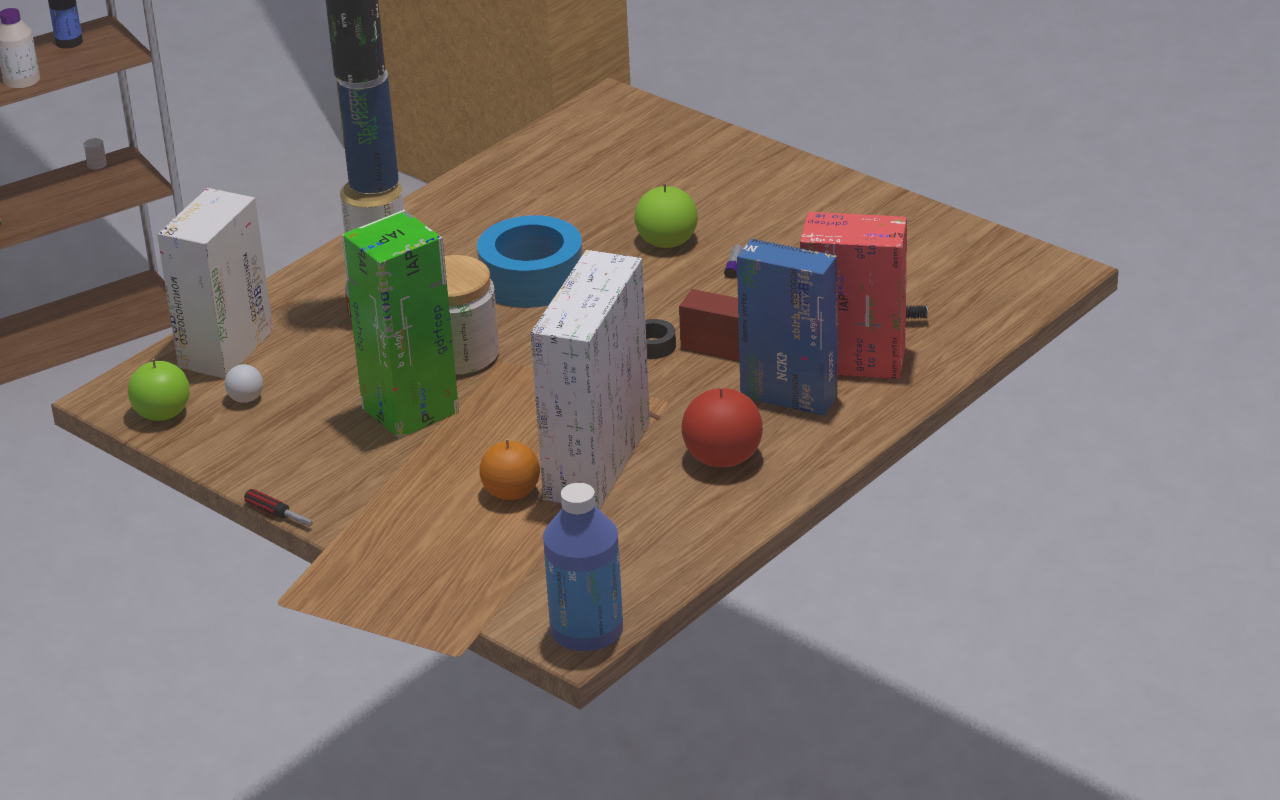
The camera is separated from the surface at x=203, y=263 by two hundred ninety-four centimetres.
The actual distance between the box located at x=709, y=324 and the surface at x=542, y=353 is close to thirty-three centimetres.
From the lens, the screwdriver located at x=273, y=506 is about two hundred eighty-one centimetres away.
Between the surface at x=1224, y=22 and the box located at x=709, y=324, the greater distance from the camera belongs to the surface at x=1224, y=22.
